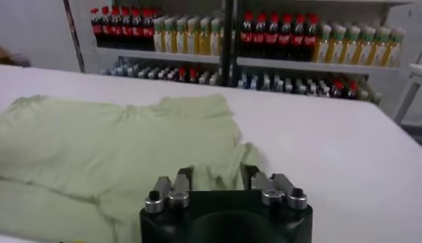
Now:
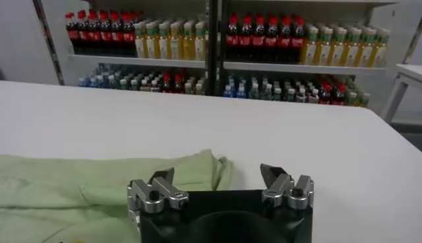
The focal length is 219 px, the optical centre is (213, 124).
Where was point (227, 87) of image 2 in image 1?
[239, 82]
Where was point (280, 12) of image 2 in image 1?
[295, 10]
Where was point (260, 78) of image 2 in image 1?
[272, 75]
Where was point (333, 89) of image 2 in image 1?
[344, 88]
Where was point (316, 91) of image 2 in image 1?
[328, 89]
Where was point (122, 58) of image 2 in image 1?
[141, 52]
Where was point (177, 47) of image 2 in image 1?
[192, 43]
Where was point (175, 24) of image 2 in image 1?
[192, 20]
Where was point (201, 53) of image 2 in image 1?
[216, 49]
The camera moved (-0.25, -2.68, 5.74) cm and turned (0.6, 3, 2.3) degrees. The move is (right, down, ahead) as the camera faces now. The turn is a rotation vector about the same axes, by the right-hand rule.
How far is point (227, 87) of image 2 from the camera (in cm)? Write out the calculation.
Match in image 1: (239, 82)
Lens distortion: small
With the camera's turn undone = (239, 82) rotated by (-0.6, -3, -2.3) degrees = (226, 84)
Parallax in y = 84 - 87 = -3 px, too small to triangulate
Estimated depth ≈ 136.2 cm
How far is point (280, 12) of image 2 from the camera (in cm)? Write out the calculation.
Match in image 1: (295, 10)
Lens distortion: small
With the camera's turn undone = (295, 10) rotated by (-0.6, -3, -2.3) degrees = (277, 12)
Parallax in x = 277 - 280 = -3 px, too small to triangulate
Estimated depth ≈ 139.8 cm
